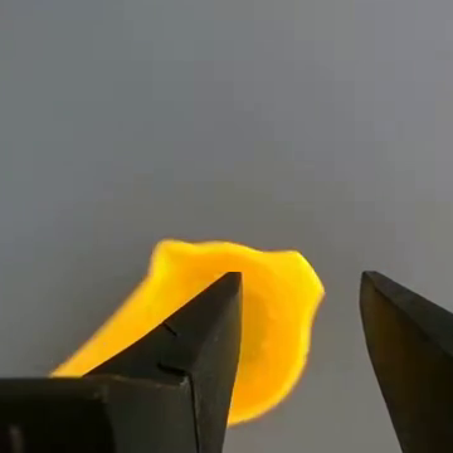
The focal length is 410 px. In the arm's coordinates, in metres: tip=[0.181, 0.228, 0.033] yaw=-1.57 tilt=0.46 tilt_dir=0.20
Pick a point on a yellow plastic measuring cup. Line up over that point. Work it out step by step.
Yellow plastic measuring cup: pixel (283, 291)
Where the gripper would land: (314, 296)
Offset right in the image ≈ -0.008 m
Offset up in the image ≈ 0.001 m
Image right, in the arm's axes = (cos(yaw), sin(yaw)) = (cos(-1.57), sin(-1.57)) = (0.001, -1.000)
Image up, in the arm's axes = (-sin(yaw), cos(yaw)) = (1.000, 0.001)
Move = offset right * image right + offset up * image up = -0.008 * (0.001, -1.000) + 0.001 * (1.000, 0.001) = (0.001, 0.008) m
New position = tip + move = (0.181, 0.228) + (0.001, 0.008) = (0.182, 0.236) m
Length of the move = sqrt(0.001^2 + 0.008^2) = 0.008 m
Already lined up (within 0.02 m)? 0.008 < 0.02, so yes
